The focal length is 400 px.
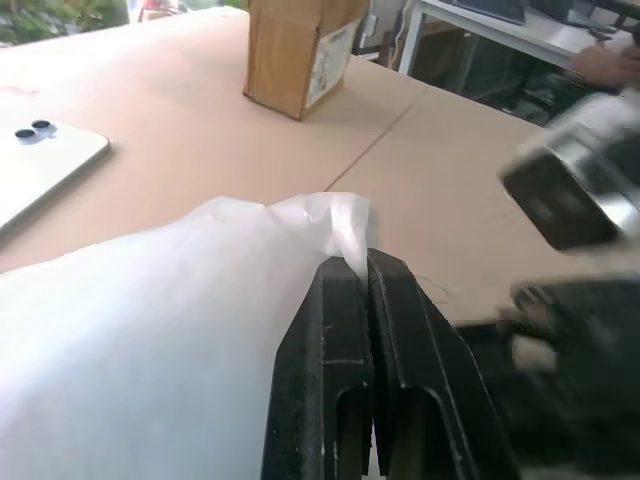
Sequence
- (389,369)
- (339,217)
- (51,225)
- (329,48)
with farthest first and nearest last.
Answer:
(329,48) → (51,225) → (339,217) → (389,369)

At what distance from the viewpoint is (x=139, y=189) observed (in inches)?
11.56

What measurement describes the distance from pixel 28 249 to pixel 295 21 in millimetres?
281

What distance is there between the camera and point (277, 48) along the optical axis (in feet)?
1.23

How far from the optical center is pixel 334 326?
0.07m

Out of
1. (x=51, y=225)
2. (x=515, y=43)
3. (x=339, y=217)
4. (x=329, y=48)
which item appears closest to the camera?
(x=339, y=217)

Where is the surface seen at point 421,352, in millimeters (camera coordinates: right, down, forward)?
(16, 18, 62)

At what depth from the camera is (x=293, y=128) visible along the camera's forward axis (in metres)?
0.40

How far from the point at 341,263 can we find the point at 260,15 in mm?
358

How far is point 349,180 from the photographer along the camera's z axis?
1.166ft

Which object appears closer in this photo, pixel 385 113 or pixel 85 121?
pixel 85 121

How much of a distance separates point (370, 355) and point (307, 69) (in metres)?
0.36

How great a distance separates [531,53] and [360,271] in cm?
118.1

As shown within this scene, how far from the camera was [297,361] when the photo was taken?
6.3 centimetres

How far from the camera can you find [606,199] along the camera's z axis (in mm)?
109

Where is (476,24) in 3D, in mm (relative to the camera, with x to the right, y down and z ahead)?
(411, -573, 1037)

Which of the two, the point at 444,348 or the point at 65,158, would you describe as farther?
the point at 65,158

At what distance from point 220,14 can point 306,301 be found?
676mm

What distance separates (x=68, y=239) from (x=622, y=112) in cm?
27.8

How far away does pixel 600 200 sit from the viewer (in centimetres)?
11.0

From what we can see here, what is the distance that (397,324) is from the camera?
6.7 cm

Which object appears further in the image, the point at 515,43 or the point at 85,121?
the point at 515,43

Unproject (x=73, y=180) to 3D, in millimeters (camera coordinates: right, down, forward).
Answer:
(-180, -44, 285)
